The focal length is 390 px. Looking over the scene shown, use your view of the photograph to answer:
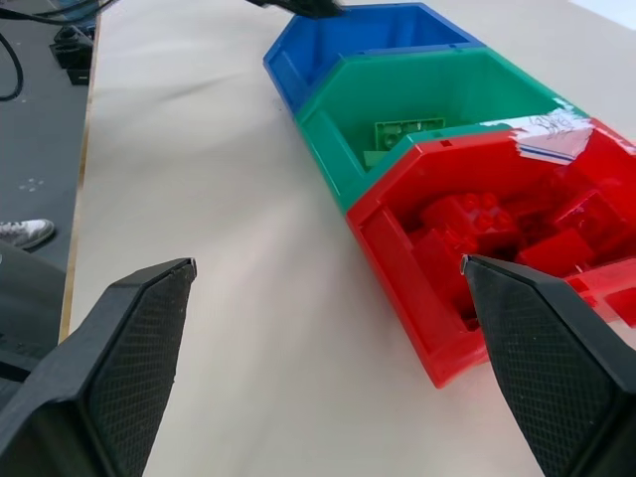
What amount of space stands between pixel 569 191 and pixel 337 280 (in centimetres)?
16.7

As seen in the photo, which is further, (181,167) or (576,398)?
(181,167)

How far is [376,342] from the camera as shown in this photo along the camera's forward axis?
0.742 feet

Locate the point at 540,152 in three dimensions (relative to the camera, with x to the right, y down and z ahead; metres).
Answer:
(0.150, -0.055, 0.257)

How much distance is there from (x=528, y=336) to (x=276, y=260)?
0.201m

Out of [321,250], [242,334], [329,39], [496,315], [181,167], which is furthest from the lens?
[329,39]

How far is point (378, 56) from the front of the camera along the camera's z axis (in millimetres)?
311

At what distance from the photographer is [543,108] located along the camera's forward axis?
287 millimetres

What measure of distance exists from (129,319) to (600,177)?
0.293 meters

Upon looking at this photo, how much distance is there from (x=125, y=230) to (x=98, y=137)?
12.6cm

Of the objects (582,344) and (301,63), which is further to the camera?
(301,63)

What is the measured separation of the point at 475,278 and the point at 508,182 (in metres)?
0.196

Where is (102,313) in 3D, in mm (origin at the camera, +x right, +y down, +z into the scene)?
(-36, 14, 68)

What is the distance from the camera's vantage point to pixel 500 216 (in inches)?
9.37

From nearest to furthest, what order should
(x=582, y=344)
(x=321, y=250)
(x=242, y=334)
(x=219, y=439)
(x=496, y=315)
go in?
1. (x=582, y=344)
2. (x=496, y=315)
3. (x=219, y=439)
4. (x=242, y=334)
5. (x=321, y=250)

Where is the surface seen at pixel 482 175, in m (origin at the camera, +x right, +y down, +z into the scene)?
(0.110, -0.039, 0.252)

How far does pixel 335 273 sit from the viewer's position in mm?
259

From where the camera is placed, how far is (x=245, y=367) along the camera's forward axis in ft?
0.699

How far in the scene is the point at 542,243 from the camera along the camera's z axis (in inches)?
8.49

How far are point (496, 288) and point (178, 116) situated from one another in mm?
364

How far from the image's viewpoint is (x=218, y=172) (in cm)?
32.6

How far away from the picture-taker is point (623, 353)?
0.197 feet

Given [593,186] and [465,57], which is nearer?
[593,186]
